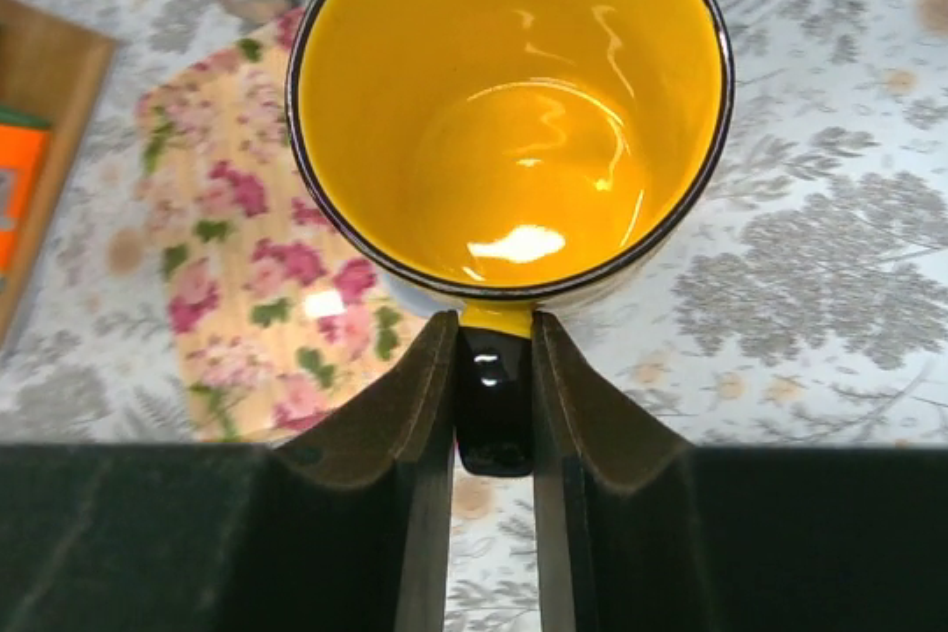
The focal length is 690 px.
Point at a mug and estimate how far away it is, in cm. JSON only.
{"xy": [508, 107], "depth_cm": 18.3}
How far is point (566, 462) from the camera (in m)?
0.073
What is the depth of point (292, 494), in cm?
4.0
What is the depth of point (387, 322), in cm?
47.0
